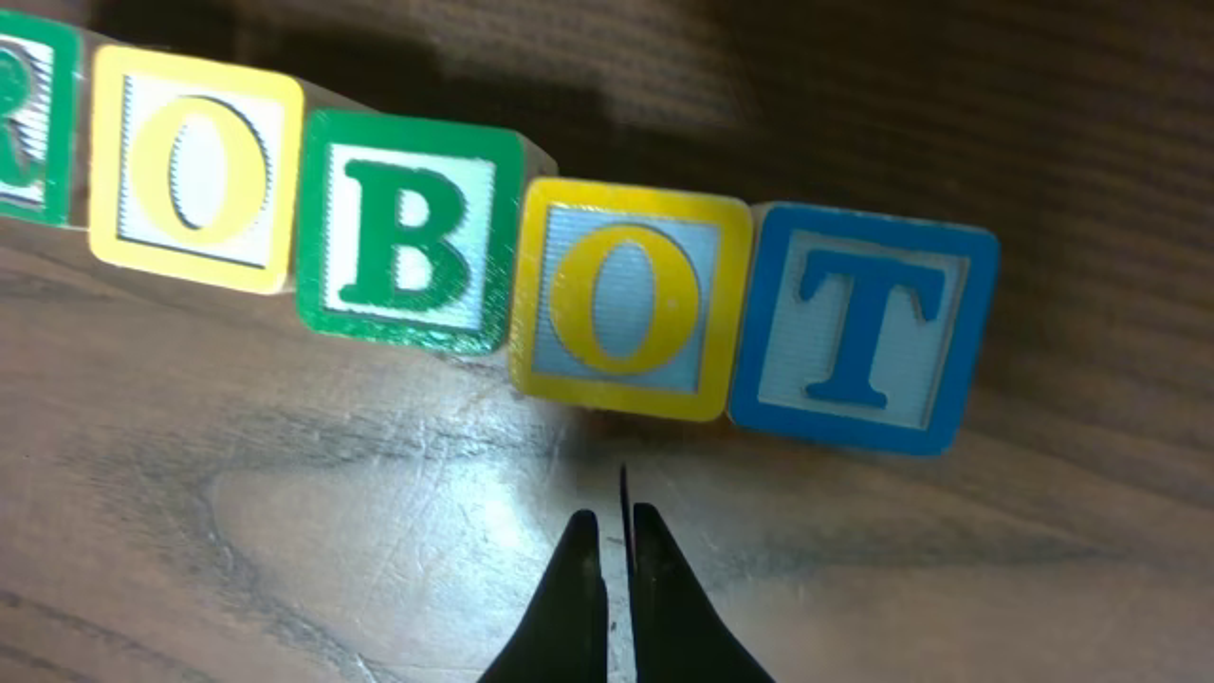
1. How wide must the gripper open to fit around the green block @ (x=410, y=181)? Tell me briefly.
The green block @ (x=410, y=181): about 0.030 m.
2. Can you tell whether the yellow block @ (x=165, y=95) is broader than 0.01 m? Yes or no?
Yes.
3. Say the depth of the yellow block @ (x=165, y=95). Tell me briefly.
Maybe 0.081 m.
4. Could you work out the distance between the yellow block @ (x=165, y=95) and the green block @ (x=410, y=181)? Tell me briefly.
Best guess: 0.035 m.
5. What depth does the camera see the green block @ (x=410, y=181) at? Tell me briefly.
Depth: 0.081 m.
